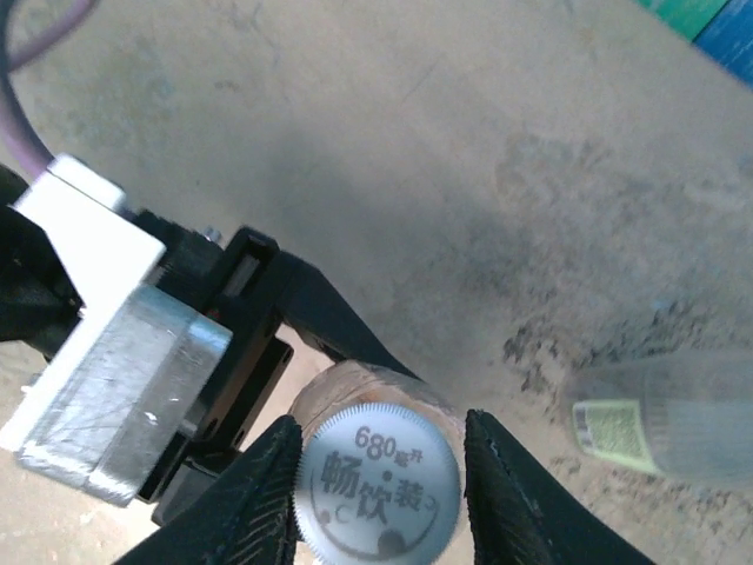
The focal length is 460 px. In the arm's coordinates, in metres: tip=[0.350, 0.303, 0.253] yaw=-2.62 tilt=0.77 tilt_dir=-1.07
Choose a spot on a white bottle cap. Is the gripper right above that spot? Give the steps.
White bottle cap: at (378, 483)
Spot straight below the gripper: (383, 437)
Error right in the picture ≈ -0.002 m
Error up in the picture ≈ -0.007 m
Picture right, in the arm's axes = (cos(yaw), sin(yaw)) = (cos(-2.62), sin(-2.62)) = (-0.867, -0.498)
Picture up, in the arm's axes = (-sin(yaw), cos(yaw)) = (0.498, -0.867)
Move = error right · picture right + error up · picture up = -0.002 · (-0.867, -0.498) + (-0.007) · (0.498, -0.867) = (-0.002, 0.007) m
Target = tip + move = (0.350, 0.303) + (-0.002, 0.007) = (0.348, 0.310) m
Length of the move = √((-0.002)² + 0.007²) = 0.007 m
Lined up (within 0.02 m)? 0.007 < 0.02, so yes
